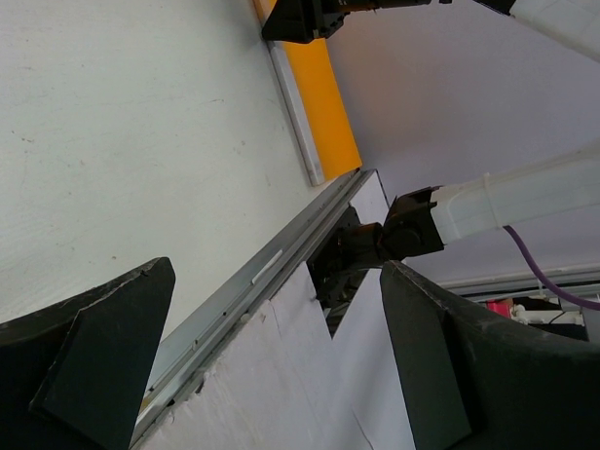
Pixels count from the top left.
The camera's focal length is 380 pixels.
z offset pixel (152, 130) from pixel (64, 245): 7.9 centimeters
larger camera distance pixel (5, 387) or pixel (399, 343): pixel (399, 343)
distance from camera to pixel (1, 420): 6.4 centimeters
